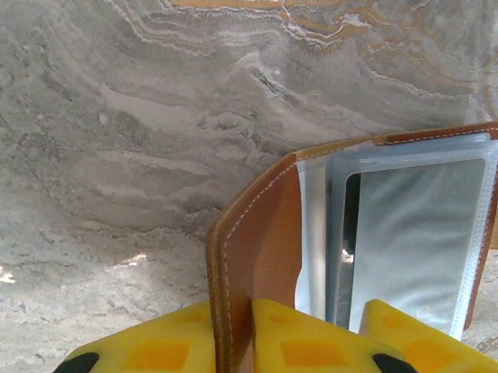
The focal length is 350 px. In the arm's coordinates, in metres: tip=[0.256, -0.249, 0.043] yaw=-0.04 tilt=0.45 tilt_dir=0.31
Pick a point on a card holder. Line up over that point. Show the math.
Card holder: at (265, 237)
Where the gripper would land: (199, 267)
Error right in the picture ≈ 0.014 m
Error up in the picture ≈ 0.017 m
Picture right, in the arm's axes = (cos(yaw), sin(yaw)) = (cos(-0.04), sin(-0.04)) = (0.999, -0.040)
Picture up, in the arm's axes = (-sin(yaw), cos(yaw)) = (0.040, 0.999)
Move = error right × picture right + error up × picture up = 0.014 × (0.999, -0.040) + 0.017 × (0.040, 0.999) = (0.015, 0.016) m
Goal = tip + move = (0.256, -0.249) + (0.015, 0.016) = (0.271, -0.233) m
Distance to move = √(0.015² + 0.016²) = 0.022 m
Lined up before the move (within 0.02 m)? 0.022 ≥ 0.02, so no
